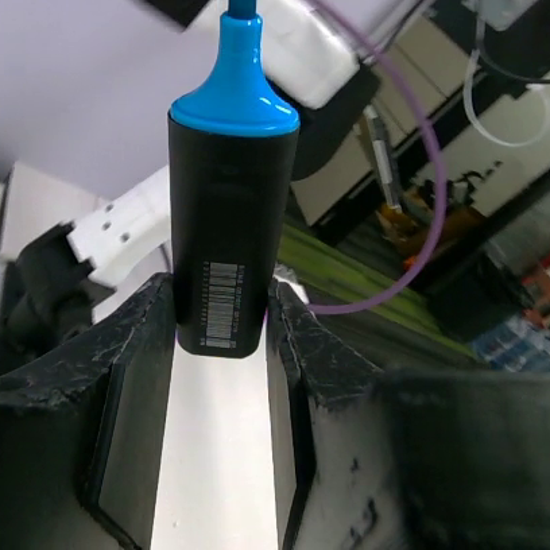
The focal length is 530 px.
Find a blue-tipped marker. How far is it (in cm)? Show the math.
Position in the image: (229, 213)
Opposite edges: (170, 169), (291, 169)
Apparent size = 291 - 170 = 121 px
True size: about 2.7 cm
Distance from the camera = focal length * true size / apparent size = 530 * 2.7 / 121 = 11.8 cm
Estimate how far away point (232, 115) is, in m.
0.107
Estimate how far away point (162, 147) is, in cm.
79.2
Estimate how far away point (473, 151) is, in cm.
400.4
